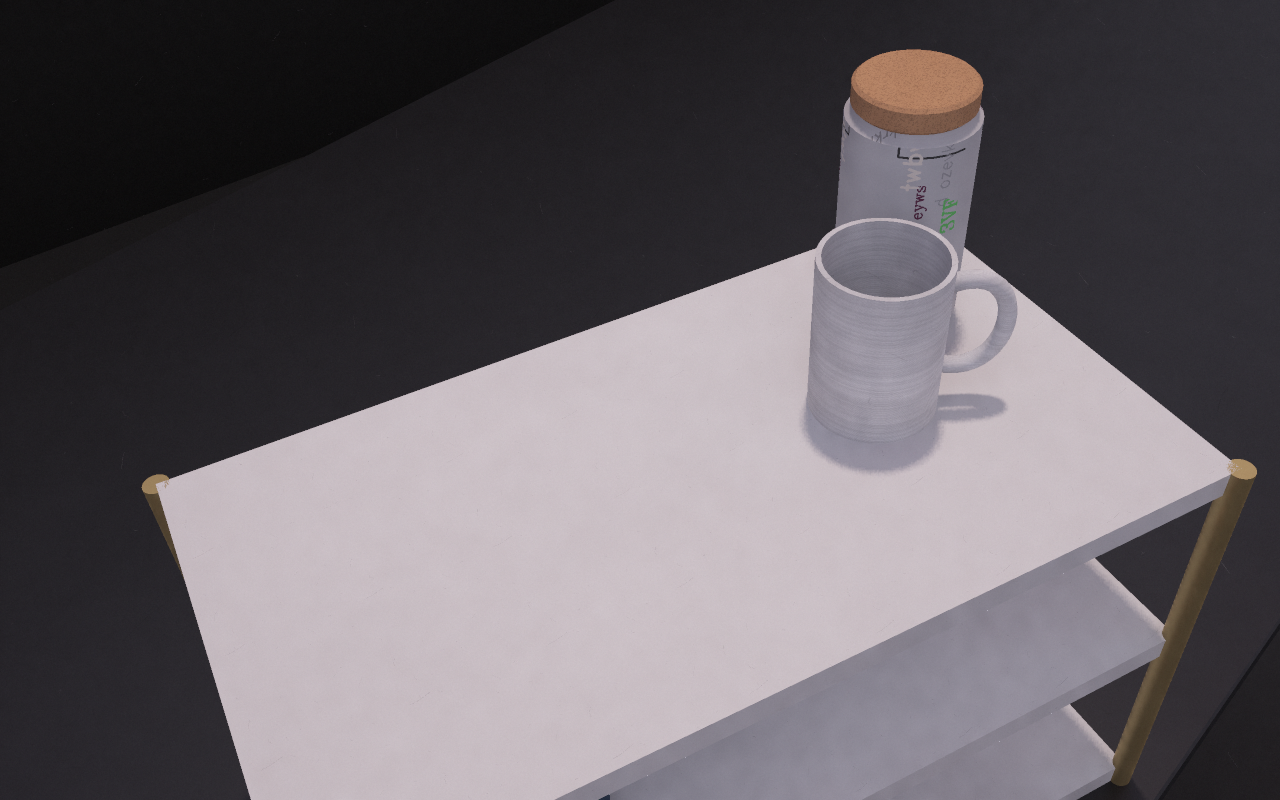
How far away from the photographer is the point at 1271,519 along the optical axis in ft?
3.262

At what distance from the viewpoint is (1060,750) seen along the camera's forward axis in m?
0.834

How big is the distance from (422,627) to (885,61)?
1.241 ft

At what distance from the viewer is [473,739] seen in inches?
21.25

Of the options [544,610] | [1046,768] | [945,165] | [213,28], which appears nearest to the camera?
[544,610]

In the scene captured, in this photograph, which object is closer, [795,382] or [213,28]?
[795,382]

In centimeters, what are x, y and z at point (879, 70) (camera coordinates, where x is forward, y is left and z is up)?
(65.2, -12.6, 17.4)

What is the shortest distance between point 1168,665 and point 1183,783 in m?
1.170

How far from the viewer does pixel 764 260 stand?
50.55 inches

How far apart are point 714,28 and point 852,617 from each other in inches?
49.39

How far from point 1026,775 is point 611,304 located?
0.615 meters

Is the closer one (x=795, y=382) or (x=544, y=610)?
(x=544, y=610)

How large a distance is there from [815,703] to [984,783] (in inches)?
7.38

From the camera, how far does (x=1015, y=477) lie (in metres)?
0.638

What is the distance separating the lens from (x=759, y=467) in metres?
0.652

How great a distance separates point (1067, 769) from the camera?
0.823m

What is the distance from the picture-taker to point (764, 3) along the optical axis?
5.661 feet

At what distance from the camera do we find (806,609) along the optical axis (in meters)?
0.583

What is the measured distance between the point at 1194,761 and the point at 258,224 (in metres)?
1.466

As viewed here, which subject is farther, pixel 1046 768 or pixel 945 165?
pixel 1046 768

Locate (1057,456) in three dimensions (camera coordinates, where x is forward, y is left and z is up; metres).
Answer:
(0.648, -0.219, -0.030)

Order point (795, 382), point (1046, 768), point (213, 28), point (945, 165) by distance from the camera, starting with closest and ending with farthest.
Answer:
1. point (945, 165)
2. point (795, 382)
3. point (1046, 768)
4. point (213, 28)

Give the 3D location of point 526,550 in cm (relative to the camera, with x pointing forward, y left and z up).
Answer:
(61.8, 5.7, -7.5)
